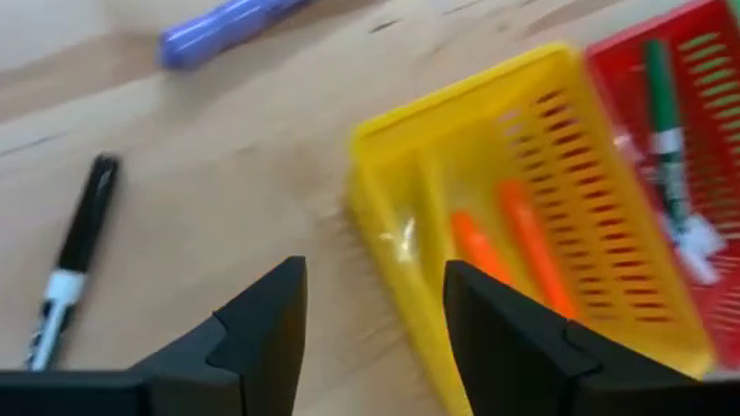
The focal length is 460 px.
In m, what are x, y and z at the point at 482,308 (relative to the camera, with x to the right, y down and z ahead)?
(0.021, 0.019, 0.087)

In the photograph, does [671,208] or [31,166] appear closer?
[31,166]

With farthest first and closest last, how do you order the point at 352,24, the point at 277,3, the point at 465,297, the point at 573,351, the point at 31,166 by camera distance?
1. the point at 352,24
2. the point at 277,3
3. the point at 31,166
4. the point at 465,297
5. the point at 573,351

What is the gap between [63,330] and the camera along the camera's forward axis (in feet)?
0.538

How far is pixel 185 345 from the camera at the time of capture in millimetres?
63

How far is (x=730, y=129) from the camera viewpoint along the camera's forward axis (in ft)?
0.849

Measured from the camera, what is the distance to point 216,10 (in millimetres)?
189

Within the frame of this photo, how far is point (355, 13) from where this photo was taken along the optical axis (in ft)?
0.750

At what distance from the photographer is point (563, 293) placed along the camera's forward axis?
0.781 ft

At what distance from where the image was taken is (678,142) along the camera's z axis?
244 mm

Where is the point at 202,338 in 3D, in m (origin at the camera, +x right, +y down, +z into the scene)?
(-0.024, 0.019, 0.065)

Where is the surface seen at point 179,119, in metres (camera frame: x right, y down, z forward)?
(-0.082, -0.038, 0.194)

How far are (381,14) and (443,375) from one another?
0.176m

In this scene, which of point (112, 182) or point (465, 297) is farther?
point (112, 182)

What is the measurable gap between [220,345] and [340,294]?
147 millimetres

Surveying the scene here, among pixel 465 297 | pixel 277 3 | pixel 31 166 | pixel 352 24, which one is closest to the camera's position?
pixel 465 297

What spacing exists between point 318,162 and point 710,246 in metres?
0.232

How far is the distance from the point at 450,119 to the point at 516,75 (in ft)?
0.105

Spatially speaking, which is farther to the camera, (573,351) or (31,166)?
(31,166)

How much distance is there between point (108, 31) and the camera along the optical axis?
0.187 meters

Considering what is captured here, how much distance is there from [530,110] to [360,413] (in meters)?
0.160

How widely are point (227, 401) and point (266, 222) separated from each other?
15.5 centimetres

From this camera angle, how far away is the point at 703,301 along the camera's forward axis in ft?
0.799
